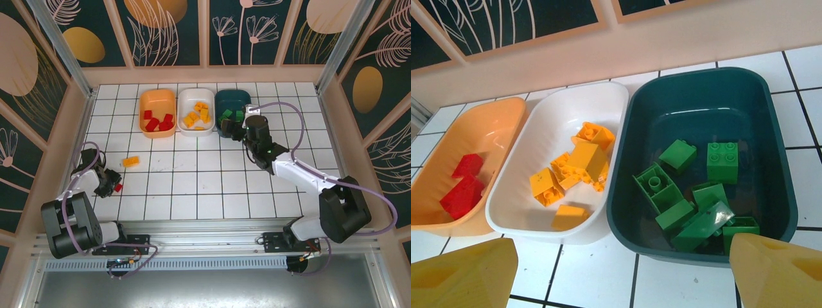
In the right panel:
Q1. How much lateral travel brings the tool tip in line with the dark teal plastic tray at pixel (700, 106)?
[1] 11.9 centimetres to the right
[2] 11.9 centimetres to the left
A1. [1] 11.9 centimetres to the right

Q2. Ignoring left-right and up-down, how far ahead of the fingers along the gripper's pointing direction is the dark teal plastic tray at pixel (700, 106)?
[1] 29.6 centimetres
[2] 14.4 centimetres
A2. [1] 29.6 centimetres

